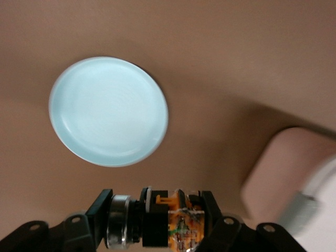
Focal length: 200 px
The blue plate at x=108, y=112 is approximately 18.7 centimetres in width.
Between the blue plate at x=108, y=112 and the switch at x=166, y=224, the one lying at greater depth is the blue plate.
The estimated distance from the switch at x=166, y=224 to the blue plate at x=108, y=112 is 25.4 centimetres.
